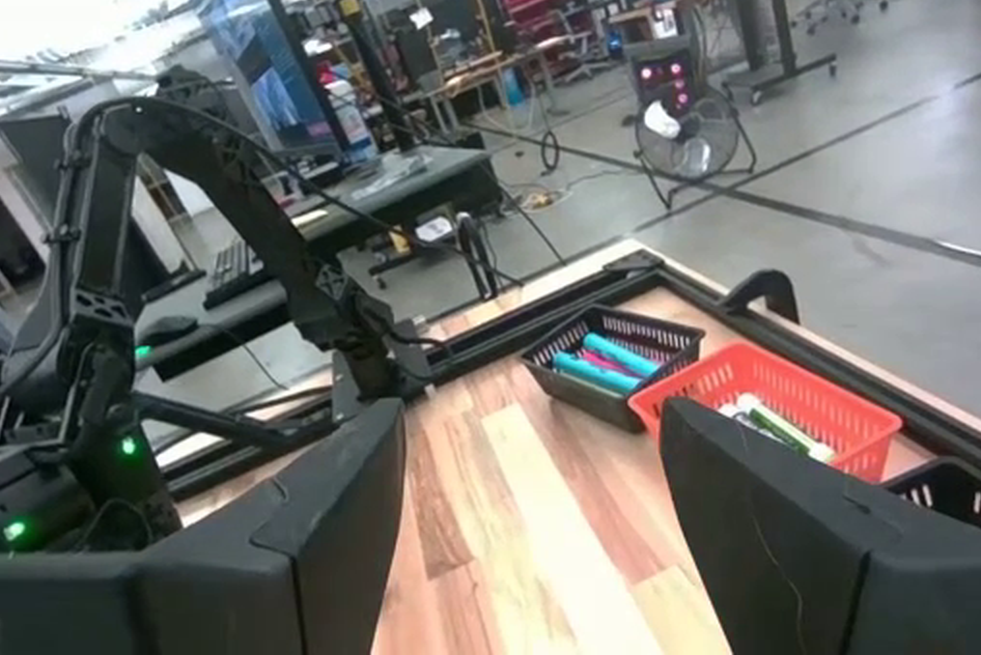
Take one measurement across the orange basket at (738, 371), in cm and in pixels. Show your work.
Actual span ~ 16.6 cm
Edges: (659, 381), (896, 430)
Apparent span = sqrt((896 - 659)**2 + (430 - 381)**2) = 242 px
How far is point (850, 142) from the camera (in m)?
3.222
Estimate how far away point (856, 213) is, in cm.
255.5
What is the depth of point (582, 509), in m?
0.491
